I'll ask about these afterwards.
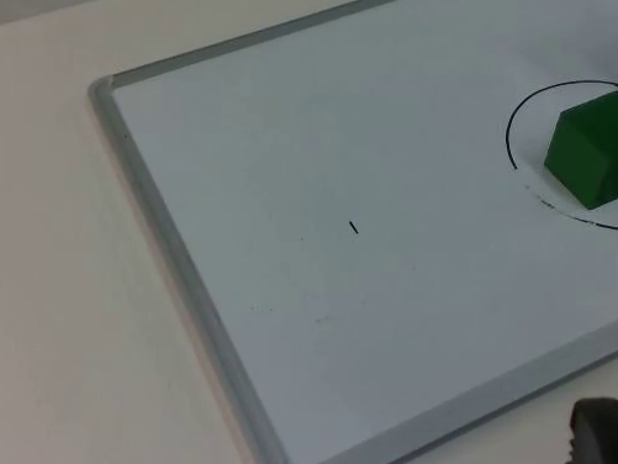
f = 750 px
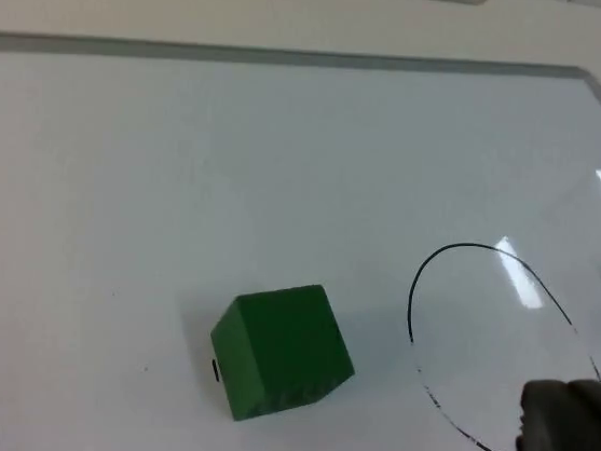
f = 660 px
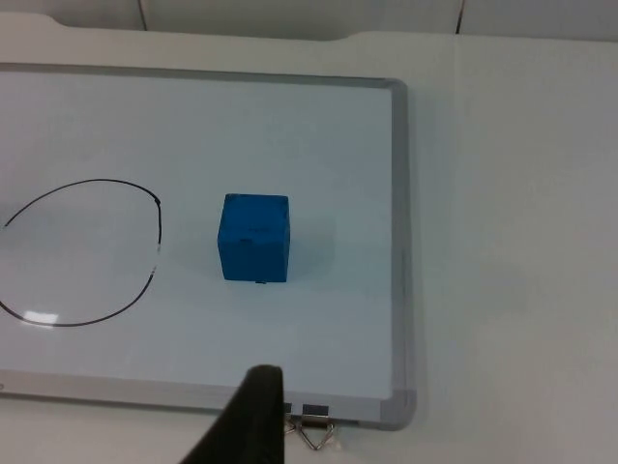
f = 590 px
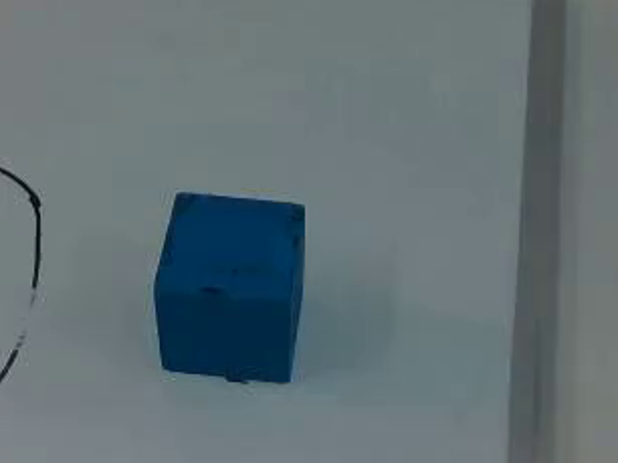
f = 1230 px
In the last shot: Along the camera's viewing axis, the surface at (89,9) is 62.9 cm out.
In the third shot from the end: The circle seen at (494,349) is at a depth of 42.8 cm.
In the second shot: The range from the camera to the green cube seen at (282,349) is 31.0 cm.
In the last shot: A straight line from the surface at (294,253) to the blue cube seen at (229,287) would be 2.8 cm long.
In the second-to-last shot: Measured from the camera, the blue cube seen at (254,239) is 42.6 cm away.
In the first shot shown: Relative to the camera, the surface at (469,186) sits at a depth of 52.7 cm.
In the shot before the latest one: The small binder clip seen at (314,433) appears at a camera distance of 39.0 cm.
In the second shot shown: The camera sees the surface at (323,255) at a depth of 41.9 cm.
